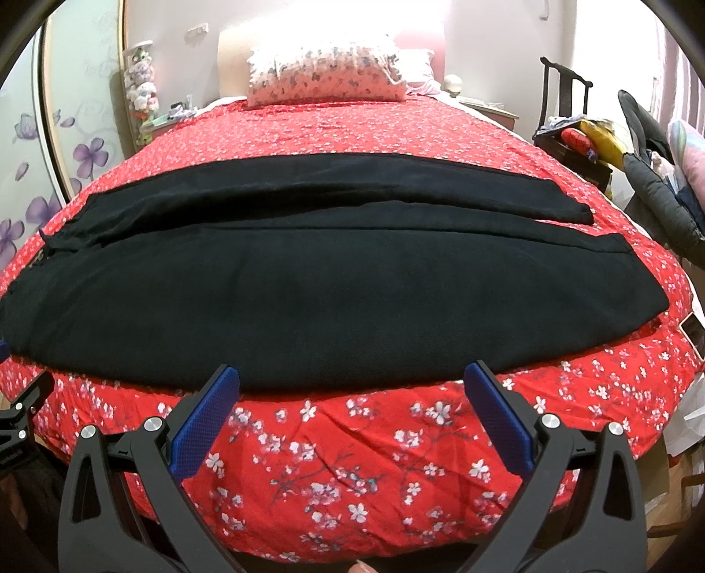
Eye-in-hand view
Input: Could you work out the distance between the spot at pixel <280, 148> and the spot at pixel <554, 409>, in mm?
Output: 545mm
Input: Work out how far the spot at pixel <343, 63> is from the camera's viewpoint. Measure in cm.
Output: 83.5cm
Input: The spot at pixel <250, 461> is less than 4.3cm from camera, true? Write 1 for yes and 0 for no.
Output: 0
